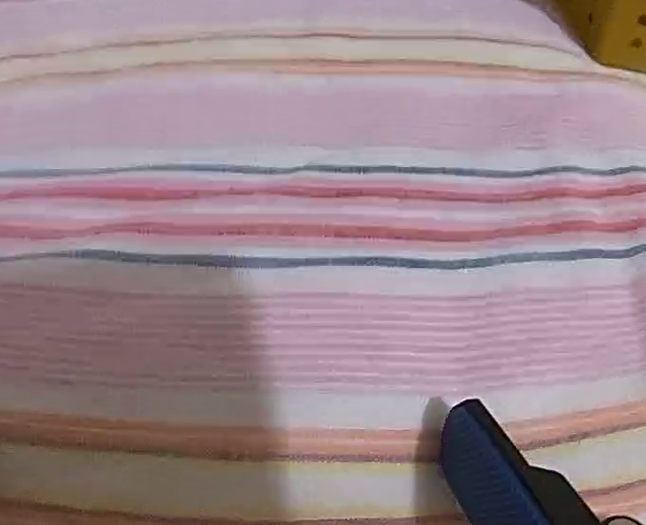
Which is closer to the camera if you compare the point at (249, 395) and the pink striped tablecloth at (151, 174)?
point at (249, 395)
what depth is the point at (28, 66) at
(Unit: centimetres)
17.7
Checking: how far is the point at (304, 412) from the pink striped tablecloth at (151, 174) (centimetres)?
7.6
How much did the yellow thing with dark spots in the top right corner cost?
Can't tell from the photo.
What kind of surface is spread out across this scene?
It's a pink and white striped cloth with orange, yellow, red and dark grey-blue bands.
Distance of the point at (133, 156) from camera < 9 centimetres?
No
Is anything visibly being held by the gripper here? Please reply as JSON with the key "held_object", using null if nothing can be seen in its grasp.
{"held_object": null}
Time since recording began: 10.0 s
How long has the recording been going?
10.0 s
